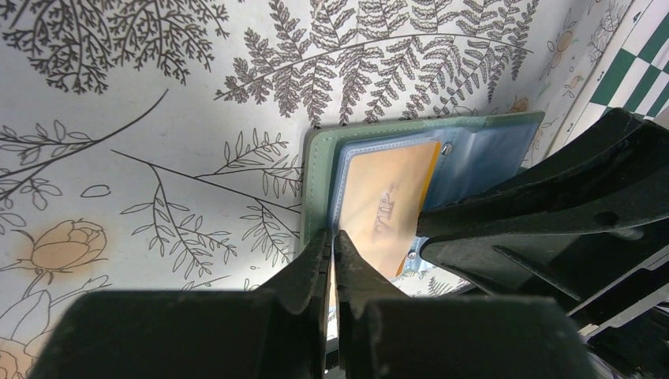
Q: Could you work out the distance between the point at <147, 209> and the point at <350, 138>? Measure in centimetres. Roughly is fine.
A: About 8 centimetres, straight-line.
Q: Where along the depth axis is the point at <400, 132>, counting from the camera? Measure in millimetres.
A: 148 millimetres.
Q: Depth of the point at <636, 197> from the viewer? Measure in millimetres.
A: Looks like 140 millimetres.
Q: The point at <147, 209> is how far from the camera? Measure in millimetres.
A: I'd estimate 106 millimetres.
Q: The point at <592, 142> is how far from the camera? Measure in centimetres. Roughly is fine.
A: Somewhere near 17 centimetres.
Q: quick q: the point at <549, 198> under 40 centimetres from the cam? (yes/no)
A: yes
